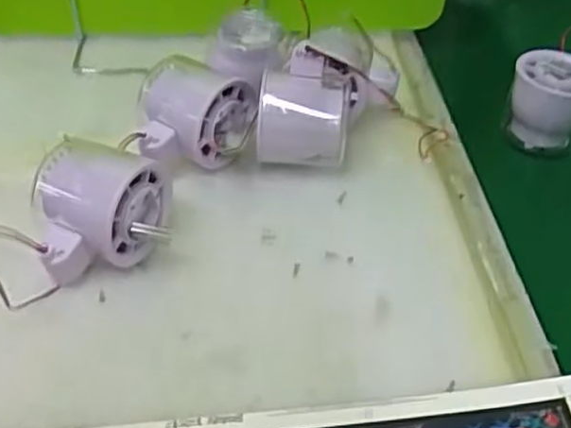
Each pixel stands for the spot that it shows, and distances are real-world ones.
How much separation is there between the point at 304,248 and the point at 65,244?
13.1cm

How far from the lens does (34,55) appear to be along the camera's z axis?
1.893 feet

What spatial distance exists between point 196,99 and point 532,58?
245 millimetres

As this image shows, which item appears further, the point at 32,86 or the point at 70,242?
the point at 32,86

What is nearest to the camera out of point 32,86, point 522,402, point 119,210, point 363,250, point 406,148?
point 522,402

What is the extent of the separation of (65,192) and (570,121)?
1.131 ft

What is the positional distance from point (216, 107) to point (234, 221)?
2.76 inches

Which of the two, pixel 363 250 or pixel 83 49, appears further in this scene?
pixel 83 49

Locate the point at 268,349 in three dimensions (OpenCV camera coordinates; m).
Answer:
(-0.009, 0.067, 0.359)

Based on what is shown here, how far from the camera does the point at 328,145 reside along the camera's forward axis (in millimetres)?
460

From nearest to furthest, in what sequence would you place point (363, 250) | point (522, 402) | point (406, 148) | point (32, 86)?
point (522, 402), point (363, 250), point (406, 148), point (32, 86)

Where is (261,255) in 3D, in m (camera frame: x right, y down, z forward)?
(-0.014, 0.024, 0.415)

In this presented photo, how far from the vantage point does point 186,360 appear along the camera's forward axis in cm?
35.5

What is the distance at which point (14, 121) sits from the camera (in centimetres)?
51.4

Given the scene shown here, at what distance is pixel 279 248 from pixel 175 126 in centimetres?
10.2

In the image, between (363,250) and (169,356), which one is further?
(363,250)

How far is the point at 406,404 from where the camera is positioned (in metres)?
0.337

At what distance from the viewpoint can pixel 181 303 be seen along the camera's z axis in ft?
1.256

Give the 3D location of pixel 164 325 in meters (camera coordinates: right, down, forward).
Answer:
(-0.061, 0.057, 0.371)

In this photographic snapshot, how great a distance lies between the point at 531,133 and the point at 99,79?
1.069 ft

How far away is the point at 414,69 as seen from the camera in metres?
0.612

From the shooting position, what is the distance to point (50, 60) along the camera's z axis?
57.7 centimetres

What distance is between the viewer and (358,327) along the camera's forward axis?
0.375 m
